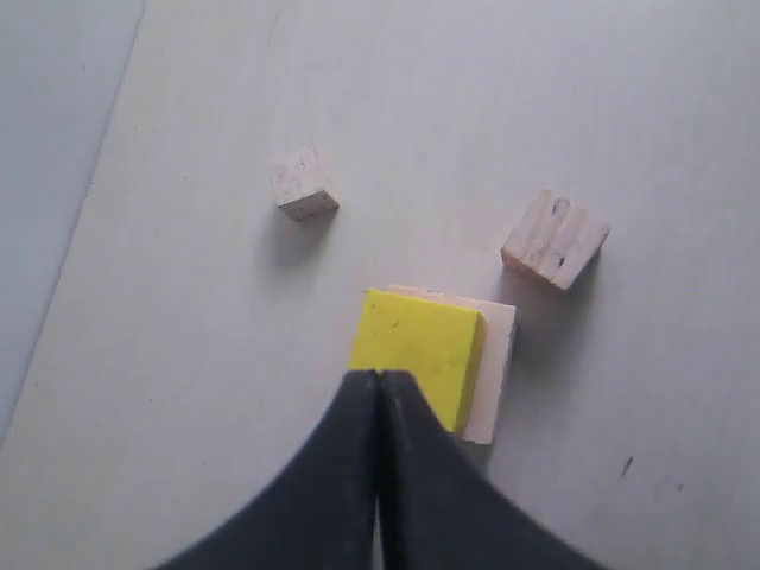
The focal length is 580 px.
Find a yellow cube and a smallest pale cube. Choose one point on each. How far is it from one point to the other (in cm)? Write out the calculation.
Yellow cube: at (429, 339), depth ≈ 28.9 cm
Smallest pale cube: at (299, 178), depth ≈ 43.9 cm
Difference in the image plane ≈ 13.1 cm
Depth difference = 43.9 - 28.9 = 15.0 cm
Straight-line distance = √(difference in the image plane² + depth difference²) = √(13.1² + 15.0²) = 19.9 cm
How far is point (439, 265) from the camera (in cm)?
43.9
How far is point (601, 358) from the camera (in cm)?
39.9
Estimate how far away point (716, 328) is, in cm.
38.7
